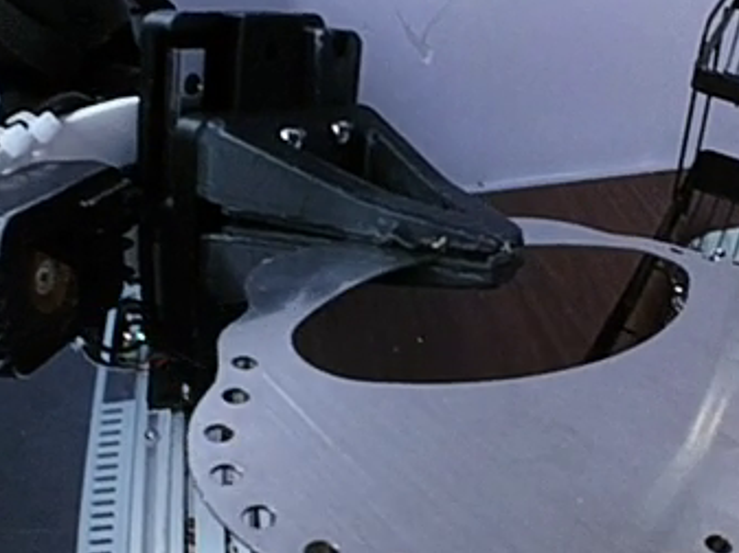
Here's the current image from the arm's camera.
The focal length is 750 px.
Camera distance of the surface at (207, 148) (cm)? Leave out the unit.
18.0
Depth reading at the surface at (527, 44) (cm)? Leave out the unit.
76.0
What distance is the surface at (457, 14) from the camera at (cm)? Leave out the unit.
72.9
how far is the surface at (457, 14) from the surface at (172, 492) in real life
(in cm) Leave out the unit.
52.9
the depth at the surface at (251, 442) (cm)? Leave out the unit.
10.3
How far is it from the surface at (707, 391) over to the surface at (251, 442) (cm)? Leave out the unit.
7.8
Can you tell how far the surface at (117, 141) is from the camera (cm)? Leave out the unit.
19.0
